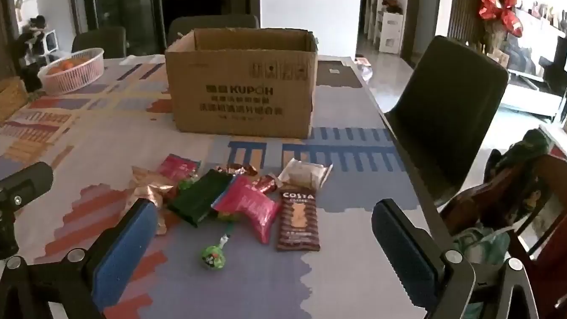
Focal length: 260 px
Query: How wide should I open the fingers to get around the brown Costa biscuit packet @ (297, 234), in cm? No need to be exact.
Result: 4 centimeters
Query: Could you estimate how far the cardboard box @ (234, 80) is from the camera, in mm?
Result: 384 millimeters
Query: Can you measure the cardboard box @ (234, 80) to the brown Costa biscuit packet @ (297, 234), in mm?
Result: 235 millimeters
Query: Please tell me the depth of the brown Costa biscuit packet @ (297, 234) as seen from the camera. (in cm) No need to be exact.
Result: 27 centimeters
